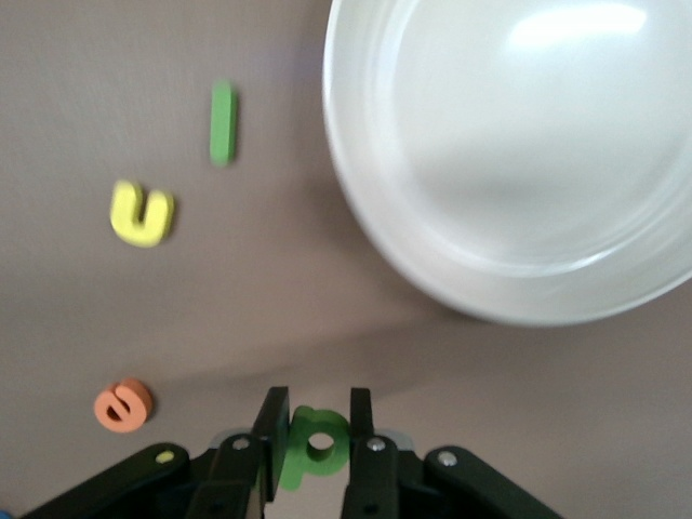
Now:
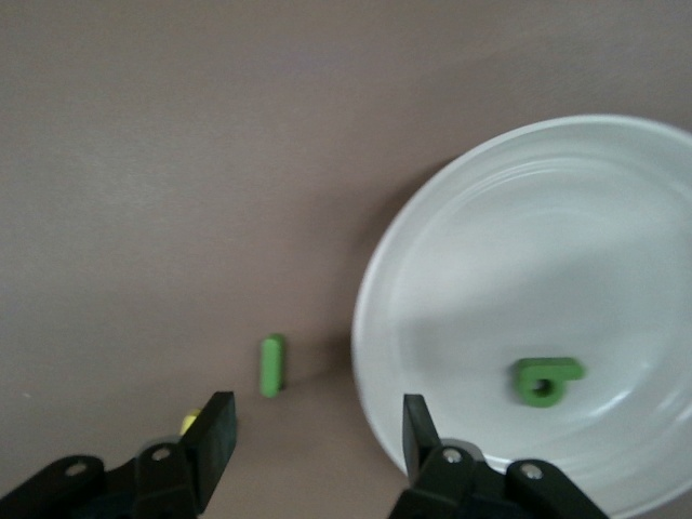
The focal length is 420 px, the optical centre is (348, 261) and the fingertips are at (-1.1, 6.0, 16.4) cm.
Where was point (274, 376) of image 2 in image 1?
[225, 140]
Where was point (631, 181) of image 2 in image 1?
out of view
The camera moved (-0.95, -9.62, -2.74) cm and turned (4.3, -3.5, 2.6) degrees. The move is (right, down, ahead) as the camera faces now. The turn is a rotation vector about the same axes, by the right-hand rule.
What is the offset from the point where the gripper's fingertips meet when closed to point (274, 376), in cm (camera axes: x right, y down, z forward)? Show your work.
Match in image 1: (225, 140)
Lens distortion: small
Without the rotation = (225, 140) rotated by (-4.3, 3.5, -2.6) degrees = (250, 180)
Disparity in y = 180 − 376 = -196 px
Pixels from centre = 180 − 261 = -81 px
Depth = (focal length × move down − pixels from centre × move ahead) / disparity = (420 × (-9.62) − (-81) × (-2.74)) / (-196) = (-4040.4 − 221.94) / (-196) = -4262.34 / (-196) = 21.7 cm
Right of the camera = (x − centre x) × depth / focal length = (274 − 348) × 21.7 / 420 = -3.8 cm
Down from the camera = (y − centre y) × depth / focal length = (376 − 261) × 21.7 / 420 = 5.9 cm
Offset = (right, down, depth) − fingertips = (-3.8, 5.9, 21.7) − (-1.1, 6.0, 16.4) = (-2.7, -0.1, 5.3) cm
Between the fingers? no
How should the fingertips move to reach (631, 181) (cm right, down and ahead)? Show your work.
Match in image 1: out of view, so can't triangulate
Depth by eye ≈ 19.2 cm
Right of the camera ≈ 13.1 cm
Down from the camera ≈ -3.7 cm
Offset = (right, down, depth) − fingertips = (13.1, -3.7, 19.2) − (-1.1, 6.0, 16.4) = (14.2, -9.7, 2.8) cm
Between the fingers? no
